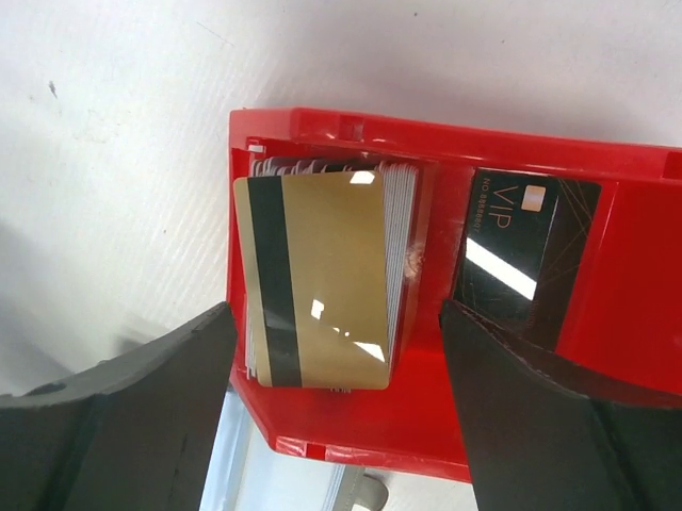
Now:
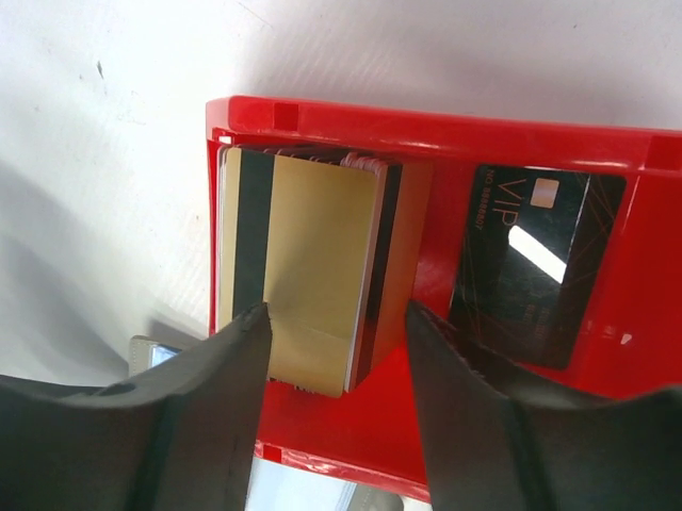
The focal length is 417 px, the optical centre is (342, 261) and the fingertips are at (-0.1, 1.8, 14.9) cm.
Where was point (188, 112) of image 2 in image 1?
[151, 128]
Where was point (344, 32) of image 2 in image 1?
[302, 48]
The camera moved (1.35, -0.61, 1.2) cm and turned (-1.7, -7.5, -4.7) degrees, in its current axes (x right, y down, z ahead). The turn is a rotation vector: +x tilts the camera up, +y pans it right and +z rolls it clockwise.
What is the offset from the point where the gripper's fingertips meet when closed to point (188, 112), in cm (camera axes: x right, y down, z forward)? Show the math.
Same point in image 1: (151, 128)
Lens distortion: small
Without the rotation = (151, 128) rotated by (1.7, 7.5, 4.7) degrees = (223, 108)
Disparity in x = 223 - 188 = 35 px
Pixels from centre = 223 - 342 = -119 px
Depth = (focal length * move right - pixels from centre * move ahead) / disparity = (417 * 1.35 - (-119) * 1.2) / 35 = (562.95 - (-142.8)) / 35 = 705.75 / 35 = 20.2 cm
Right of the camera = (x - centre x) * depth / focal length = (188 - 342) * 20.2 / 417 = -7.5 cm
Down from the camera = (y - centre y) * depth / focal length = (112 - 261) * 20.2 / 417 = -7.2 cm
From the fingertips = (right, down, depth) - fingertips = (-7.5, -7.2, 20.2) - (-0.1, 1.8, 14.9) = (-7.4, -9.0, 5.3) cm
Is that point where the fingertips would close? no
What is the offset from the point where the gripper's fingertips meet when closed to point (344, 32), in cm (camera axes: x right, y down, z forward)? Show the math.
Same point in image 1: (302, 48)
Lens distortion: small
Without the rotation = (302, 48) rotated by (1.7, 7.5, 4.7) degrees = (375, 32)
Disparity in x = 375 - 344 = 31 px
Pixels from centre = 375 - 342 = 33 px
Depth = (focal length * move right - pixels from centre * move ahead) / disparity = (417 * 1.35 - 33 * 1.2) / 31 = (562.95 - 39.6) / 31 = 523.35 / 31 = 16.9 cm
Right of the camera = (x - centre x) * depth / focal length = (344 - 342) * 16.9 / 417 = 0.1 cm
Down from the camera = (y - centre y) * depth / focal length = (32 - 261) * 16.9 / 417 = -9.3 cm
From the fingertips = (right, down, depth) - fingertips = (0.1, -9.3, 16.9) - (-0.1, 1.8, 14.9) = (0.2, -11.1, 2.0) cm
Is that point where the fingertips would close? no
